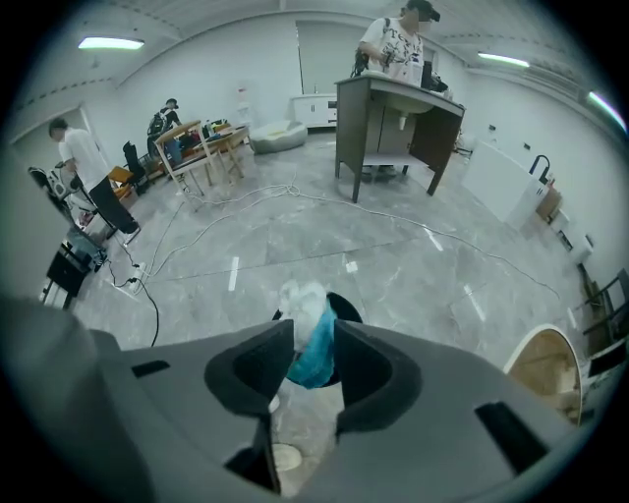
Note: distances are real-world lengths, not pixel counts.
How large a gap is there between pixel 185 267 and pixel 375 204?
1282 mm

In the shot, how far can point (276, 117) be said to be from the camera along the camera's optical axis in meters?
2.297

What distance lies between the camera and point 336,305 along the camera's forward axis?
341 millimetres

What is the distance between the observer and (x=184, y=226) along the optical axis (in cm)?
97.0

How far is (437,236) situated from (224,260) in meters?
1.248

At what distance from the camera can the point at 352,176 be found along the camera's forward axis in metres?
1.228

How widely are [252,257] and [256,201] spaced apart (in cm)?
53.7

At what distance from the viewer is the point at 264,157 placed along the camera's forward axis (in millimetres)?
1776

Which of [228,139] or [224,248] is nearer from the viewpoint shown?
[224,248]

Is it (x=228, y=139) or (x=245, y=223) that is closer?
(x=245, y=223)

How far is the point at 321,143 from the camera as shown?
1.997m

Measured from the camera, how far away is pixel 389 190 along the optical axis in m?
1.063

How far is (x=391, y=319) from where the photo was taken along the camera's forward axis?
505 millimetres

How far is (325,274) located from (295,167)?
1.271 m

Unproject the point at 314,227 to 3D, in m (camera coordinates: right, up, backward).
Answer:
(0.009, 0.127, -0.842)

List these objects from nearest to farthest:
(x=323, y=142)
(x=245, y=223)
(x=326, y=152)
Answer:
1. (x=245, y=223)
2. (x=326, y=152)
3. (x=323, y=142)

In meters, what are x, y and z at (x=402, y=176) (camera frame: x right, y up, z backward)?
(0.875, 0.712, -1.221)

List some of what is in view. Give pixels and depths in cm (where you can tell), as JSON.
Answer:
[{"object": "dark desk", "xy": [397, 108]}, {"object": "person", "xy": [397, 40]}, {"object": "black trash bin", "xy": [346, 306], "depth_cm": 33.4}]
